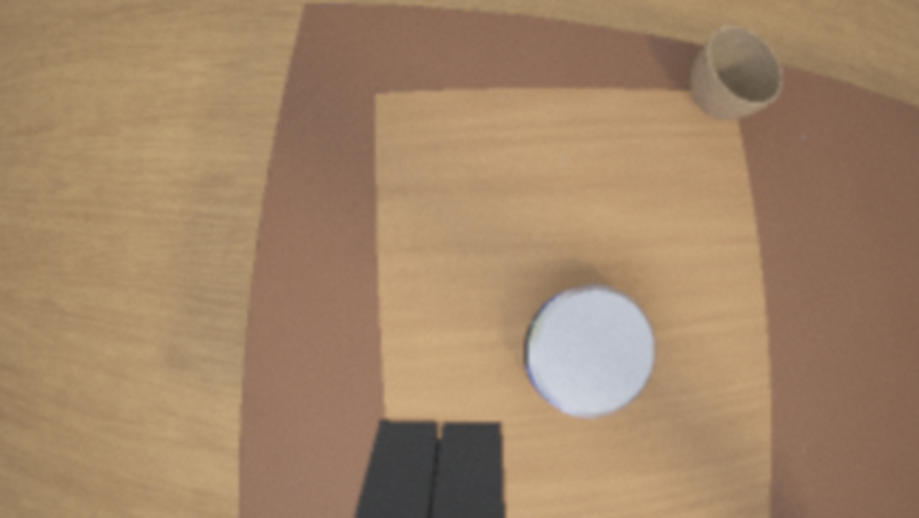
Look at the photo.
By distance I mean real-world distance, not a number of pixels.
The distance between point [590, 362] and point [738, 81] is 26.6 cm.
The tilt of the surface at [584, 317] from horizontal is 0 deg.
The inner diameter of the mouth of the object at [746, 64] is 6.3 cm.
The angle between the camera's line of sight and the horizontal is 82 deg.
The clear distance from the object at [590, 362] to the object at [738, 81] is 16.0 cm.
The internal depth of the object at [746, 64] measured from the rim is 5.0 cm.
